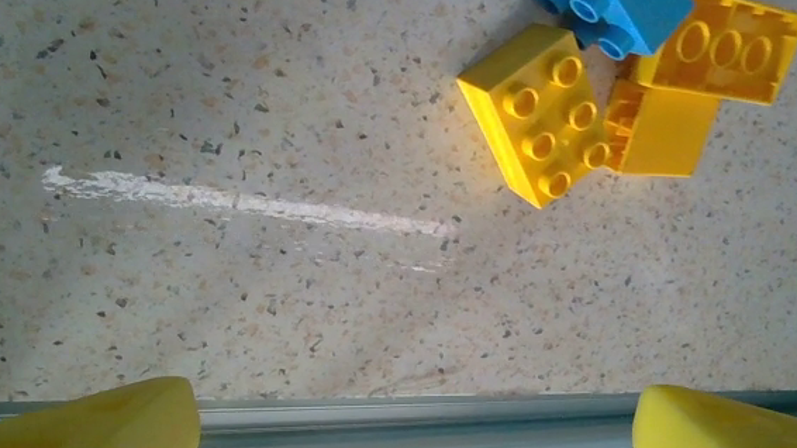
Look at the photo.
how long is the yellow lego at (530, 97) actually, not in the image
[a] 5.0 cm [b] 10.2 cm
a
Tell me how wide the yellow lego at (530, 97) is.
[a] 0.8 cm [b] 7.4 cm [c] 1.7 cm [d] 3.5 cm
d
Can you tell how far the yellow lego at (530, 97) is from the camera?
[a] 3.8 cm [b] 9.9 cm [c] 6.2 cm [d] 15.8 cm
d
